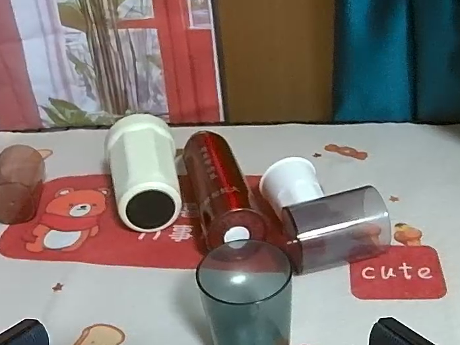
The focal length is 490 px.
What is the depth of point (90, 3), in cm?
86.3
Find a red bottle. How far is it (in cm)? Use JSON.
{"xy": [216, 178], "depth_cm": 52.3}
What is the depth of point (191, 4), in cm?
87.2
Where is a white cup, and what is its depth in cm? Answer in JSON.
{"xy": [289, 181], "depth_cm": 50.7}
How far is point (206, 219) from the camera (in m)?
0.49
